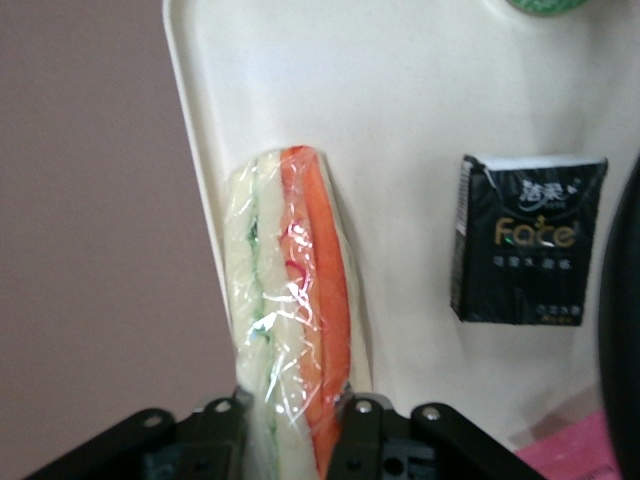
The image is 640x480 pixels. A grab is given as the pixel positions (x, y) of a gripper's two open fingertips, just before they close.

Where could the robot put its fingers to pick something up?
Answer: [[423, 251], [599, 249]]

